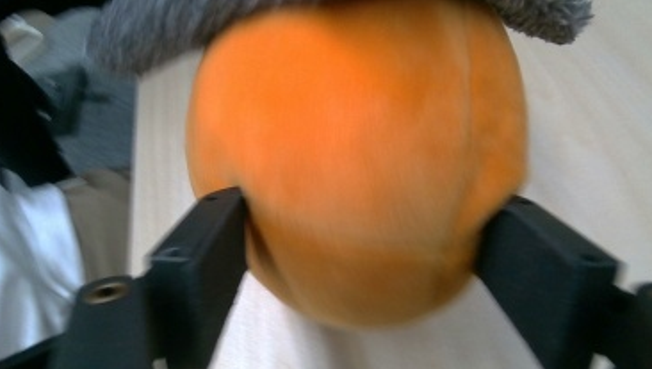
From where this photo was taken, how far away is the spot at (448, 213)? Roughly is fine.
Close to 8 cm.
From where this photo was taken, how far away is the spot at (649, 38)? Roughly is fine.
Close to 26 cm.
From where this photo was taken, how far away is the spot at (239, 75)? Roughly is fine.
Close to 10 cm.
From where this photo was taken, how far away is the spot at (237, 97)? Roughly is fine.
Close to 10 cm.
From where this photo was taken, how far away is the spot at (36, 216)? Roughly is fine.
Close to 29 cm.
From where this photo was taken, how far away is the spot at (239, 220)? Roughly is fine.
Close to 9 cm.
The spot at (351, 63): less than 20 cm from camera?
Yep
